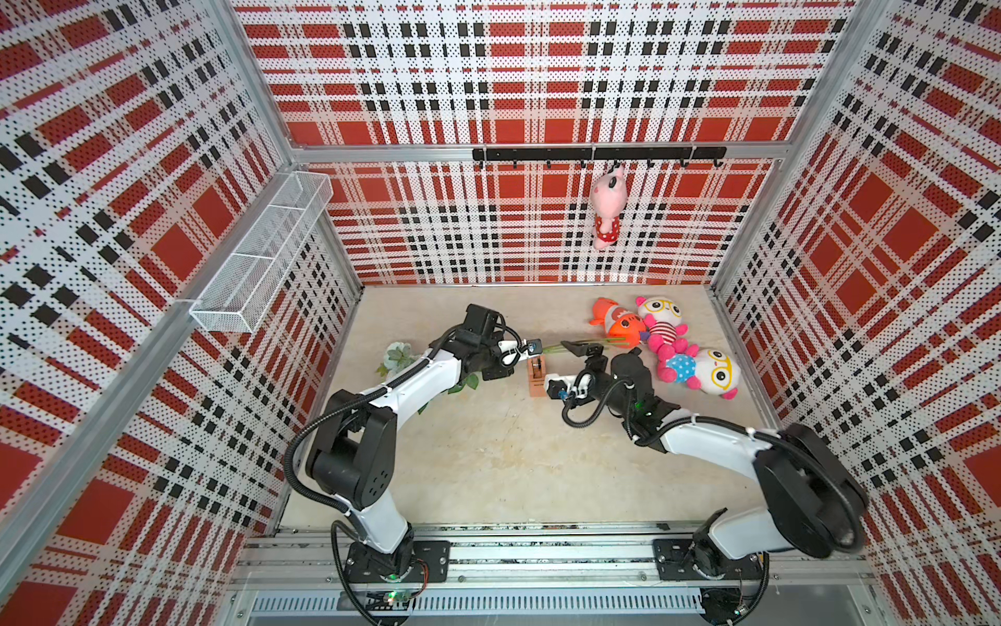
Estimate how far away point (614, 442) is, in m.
0.908
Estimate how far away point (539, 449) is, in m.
0.900
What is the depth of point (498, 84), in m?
0.818
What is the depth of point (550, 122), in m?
0.877
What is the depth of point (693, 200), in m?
1.047
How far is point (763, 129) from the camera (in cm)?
89.1
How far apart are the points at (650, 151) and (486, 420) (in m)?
0.753
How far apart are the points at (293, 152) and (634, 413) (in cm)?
94.7
